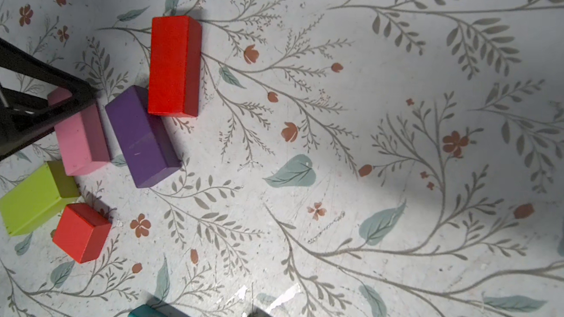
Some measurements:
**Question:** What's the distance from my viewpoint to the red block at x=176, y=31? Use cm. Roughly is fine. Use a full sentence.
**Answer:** The red block at x=176, y=31 is at a depth of 19 cm.

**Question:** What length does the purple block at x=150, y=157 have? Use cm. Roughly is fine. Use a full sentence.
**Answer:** In the real world, the longest dimension of the purple block at x=150, y=157 is about 6 cm.

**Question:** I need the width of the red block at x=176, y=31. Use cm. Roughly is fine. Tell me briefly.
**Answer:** Width-wise, the red block at x=176, y=31 comes in at 3 cm.

